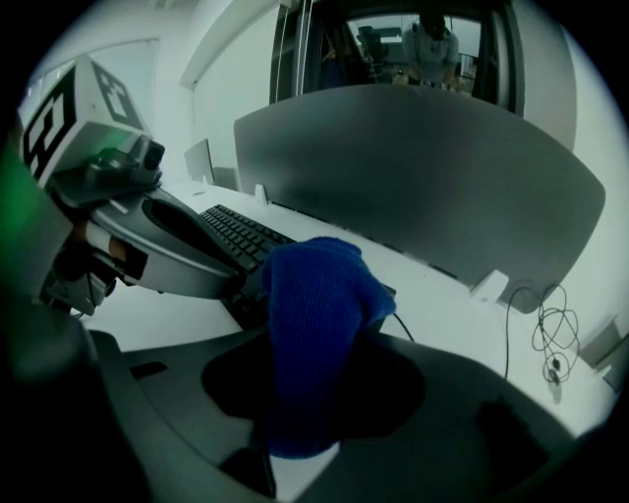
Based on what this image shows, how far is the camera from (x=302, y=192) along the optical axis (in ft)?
1.031

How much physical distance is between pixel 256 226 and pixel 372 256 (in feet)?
0.685

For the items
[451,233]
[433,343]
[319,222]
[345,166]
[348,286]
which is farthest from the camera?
[319,222]

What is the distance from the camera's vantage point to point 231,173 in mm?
809

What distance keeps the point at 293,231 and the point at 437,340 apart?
29.2cm

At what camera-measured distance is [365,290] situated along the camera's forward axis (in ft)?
0.235

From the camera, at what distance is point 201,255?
0.079m

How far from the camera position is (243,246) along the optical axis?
0.204m

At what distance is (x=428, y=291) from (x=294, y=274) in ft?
0.704

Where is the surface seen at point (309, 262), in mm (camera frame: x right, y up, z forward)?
(-3, -5, 67)

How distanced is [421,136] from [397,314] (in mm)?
228

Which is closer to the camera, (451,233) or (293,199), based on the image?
(451,233)

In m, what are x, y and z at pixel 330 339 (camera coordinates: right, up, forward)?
(0.007, -0.043, 0.066)

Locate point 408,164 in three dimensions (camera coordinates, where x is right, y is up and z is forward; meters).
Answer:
(0.125, 0.119, 0.165)

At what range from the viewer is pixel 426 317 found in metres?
0.152

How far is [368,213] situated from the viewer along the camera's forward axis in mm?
245

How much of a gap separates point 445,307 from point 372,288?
0.181m

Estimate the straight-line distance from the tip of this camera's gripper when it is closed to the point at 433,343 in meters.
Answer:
0.152

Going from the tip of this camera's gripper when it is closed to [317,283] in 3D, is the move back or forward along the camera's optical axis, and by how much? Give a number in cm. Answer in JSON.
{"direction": "back", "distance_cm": 4.3}

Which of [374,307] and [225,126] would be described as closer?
[374,307]

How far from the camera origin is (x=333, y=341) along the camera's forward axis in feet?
0.217

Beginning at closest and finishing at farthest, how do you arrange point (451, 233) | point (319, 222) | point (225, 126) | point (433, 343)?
point (433, 343), point (451, 233), point (319, 222), point (225, 126)

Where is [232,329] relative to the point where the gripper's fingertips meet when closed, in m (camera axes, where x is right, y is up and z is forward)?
(-0.086, -0.033, 0.033)

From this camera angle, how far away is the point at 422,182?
0.542 ft

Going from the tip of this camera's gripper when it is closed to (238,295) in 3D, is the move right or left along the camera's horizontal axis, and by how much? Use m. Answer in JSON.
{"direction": "left", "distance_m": 0.078}

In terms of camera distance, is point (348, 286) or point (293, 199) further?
point (293, 199)

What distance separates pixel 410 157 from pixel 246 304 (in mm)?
269
